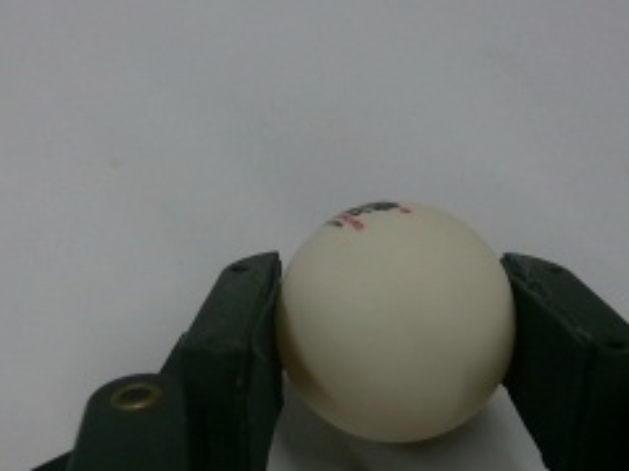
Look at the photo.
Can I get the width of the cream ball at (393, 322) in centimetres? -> 3.3 centimeters
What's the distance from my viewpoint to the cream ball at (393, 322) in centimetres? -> 7.1 centimeters
